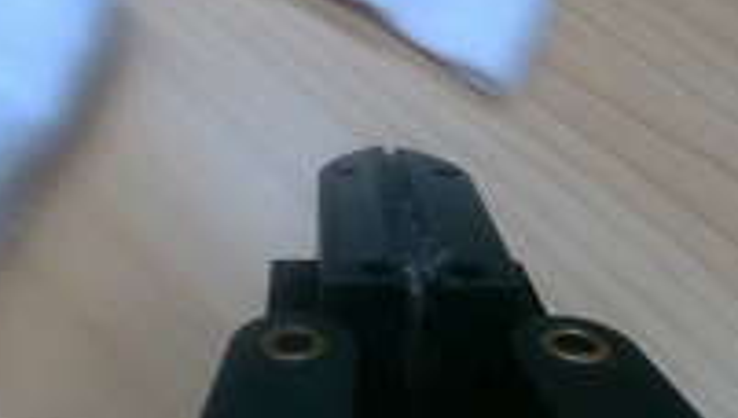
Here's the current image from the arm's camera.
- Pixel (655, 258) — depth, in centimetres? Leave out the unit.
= 16
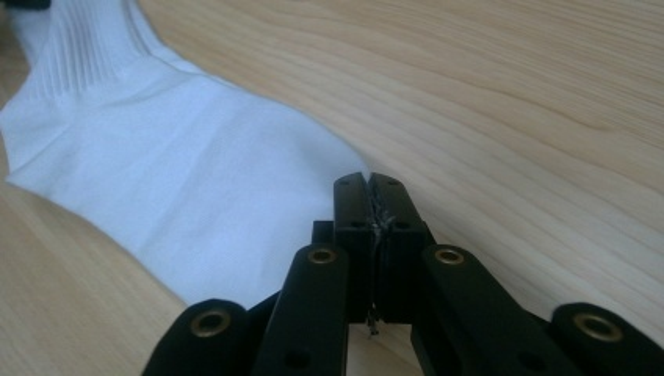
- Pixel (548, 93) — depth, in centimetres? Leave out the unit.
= 14
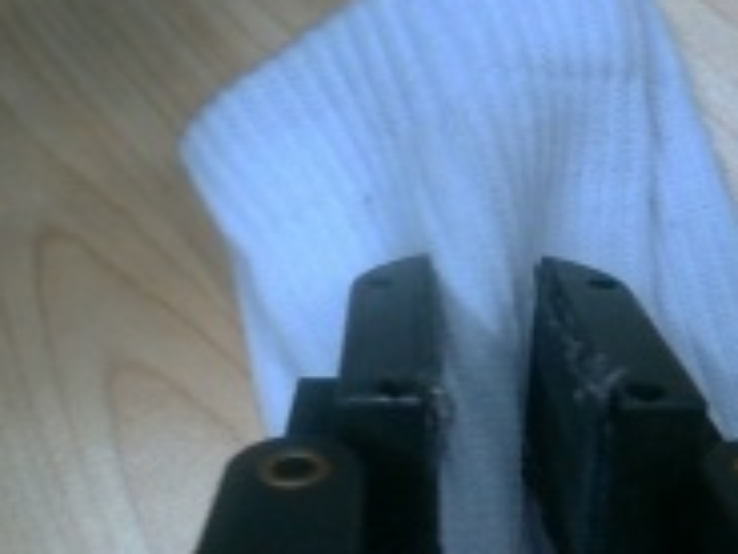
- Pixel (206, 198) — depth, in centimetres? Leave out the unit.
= 13
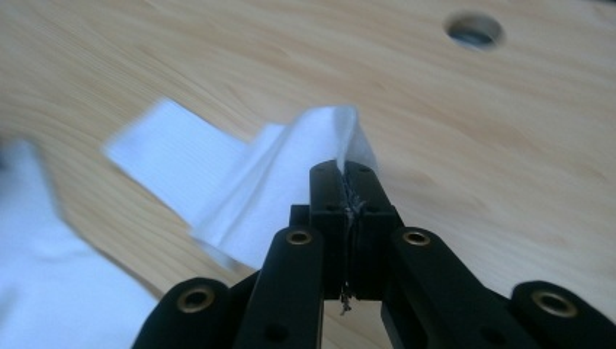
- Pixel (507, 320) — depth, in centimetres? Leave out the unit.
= 5
